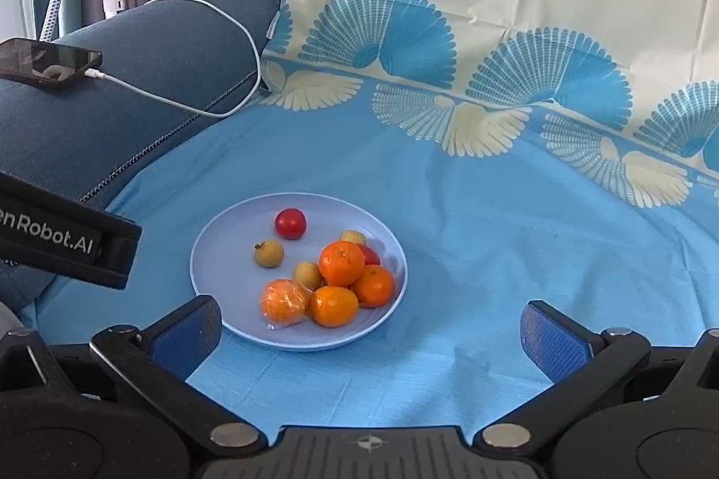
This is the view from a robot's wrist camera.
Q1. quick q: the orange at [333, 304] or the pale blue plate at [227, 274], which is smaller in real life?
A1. the orange

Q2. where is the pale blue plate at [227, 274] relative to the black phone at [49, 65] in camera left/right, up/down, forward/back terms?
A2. 20.1 centimeters right, 20.6 centimeters down and 2.4 centimeters forward

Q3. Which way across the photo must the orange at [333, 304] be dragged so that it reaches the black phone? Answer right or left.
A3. left

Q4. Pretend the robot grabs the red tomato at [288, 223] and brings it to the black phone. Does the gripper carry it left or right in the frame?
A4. left

